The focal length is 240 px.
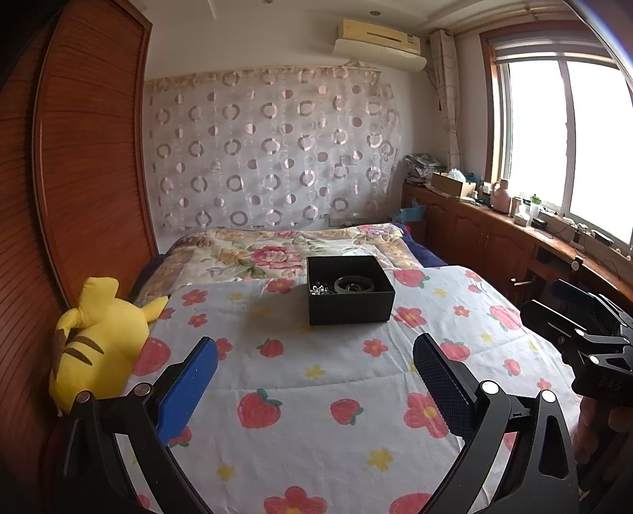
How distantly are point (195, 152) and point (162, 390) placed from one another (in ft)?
7.23

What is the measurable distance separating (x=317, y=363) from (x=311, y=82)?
7.207 ft

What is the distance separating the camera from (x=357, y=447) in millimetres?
194

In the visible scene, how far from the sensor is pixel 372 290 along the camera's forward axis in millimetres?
407

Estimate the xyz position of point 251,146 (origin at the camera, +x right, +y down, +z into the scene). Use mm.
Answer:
(-549, -1040, 1830)

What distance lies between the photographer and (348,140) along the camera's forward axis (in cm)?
195.0

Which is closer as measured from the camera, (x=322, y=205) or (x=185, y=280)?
(x=185, y=280)

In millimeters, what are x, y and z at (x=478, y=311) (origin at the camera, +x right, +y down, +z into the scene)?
(306, 80, 380)

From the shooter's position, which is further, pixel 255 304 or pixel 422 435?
pixel 255 304

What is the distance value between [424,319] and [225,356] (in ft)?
1.03

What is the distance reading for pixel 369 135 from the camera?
194.2 centimetres

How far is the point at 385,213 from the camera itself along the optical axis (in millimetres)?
2316

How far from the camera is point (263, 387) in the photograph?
10.34 inches

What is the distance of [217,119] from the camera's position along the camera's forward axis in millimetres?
1647

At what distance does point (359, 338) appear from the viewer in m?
0.34

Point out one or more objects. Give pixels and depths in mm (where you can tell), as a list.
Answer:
- silvery chain (319, 290)
- black open box (350, 291)
- yellow plush toy (99, 340)
- wooden counter (514, 237): 1078 mm
- strawberry-print blanket (301, 380): 275 mm
- wooden wardrobe (79, 178)

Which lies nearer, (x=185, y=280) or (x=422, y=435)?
(x=422, y=435)

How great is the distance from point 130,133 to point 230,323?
1.14 meters
